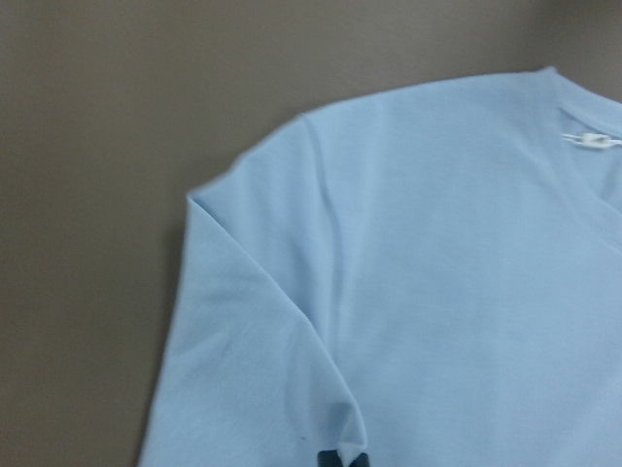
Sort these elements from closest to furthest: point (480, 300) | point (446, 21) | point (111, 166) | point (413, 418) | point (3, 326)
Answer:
point (3, 326), point (111, 166), point (413, 418), point (480, 300), point (446, 21)

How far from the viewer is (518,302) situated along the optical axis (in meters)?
0.259

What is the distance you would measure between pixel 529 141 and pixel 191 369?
0.235 m

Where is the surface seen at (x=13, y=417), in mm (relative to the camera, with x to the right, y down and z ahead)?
(-118, 72, 178)

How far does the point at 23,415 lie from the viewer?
179mm

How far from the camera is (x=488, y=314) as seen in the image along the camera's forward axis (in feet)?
0.825

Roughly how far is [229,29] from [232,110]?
43 mm

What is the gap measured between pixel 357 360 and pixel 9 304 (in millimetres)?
155

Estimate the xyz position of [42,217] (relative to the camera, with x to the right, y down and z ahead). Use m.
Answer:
(-0.114, -0.008, 0.191)

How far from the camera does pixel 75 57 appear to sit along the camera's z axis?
204mm

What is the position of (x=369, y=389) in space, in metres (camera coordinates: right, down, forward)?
(0.029, 0.076, 0.225)

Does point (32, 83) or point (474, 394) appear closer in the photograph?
point (32, 83)

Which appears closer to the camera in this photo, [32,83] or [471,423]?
[32,83]

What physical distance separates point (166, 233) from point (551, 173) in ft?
0.758

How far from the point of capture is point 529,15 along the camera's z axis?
0.294m

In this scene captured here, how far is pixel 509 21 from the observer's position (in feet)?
0.945

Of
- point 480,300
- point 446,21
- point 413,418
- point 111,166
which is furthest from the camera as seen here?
point 446,21

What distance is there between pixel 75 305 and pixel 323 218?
0.386 feet

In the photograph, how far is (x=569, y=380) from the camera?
10.35 inches

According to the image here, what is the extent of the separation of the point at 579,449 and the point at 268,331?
198mm

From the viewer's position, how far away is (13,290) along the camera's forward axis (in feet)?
0.604

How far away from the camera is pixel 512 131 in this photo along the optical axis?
10.88 inches
